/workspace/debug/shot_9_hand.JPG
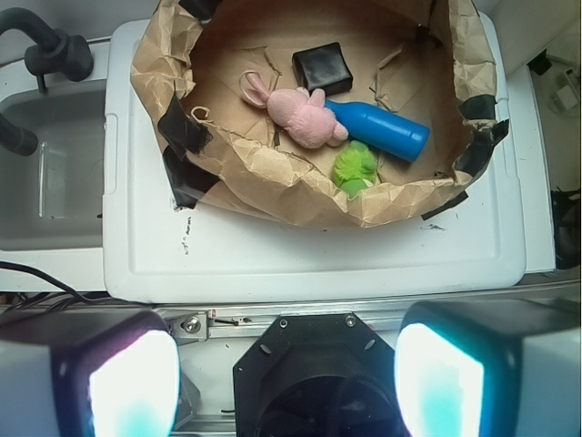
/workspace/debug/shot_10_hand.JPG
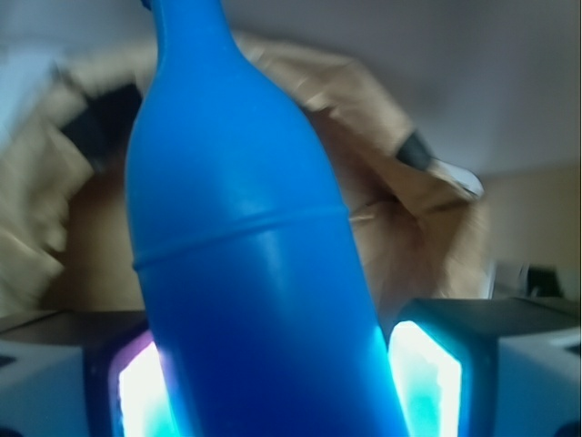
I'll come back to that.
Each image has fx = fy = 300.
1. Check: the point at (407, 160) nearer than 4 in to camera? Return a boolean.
False
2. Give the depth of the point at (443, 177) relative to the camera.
Maybe 5.2 in.
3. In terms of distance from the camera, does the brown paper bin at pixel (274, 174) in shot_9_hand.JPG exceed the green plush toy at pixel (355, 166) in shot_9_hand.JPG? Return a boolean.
False
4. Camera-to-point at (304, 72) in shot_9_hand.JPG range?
Depth: 11.6 in.
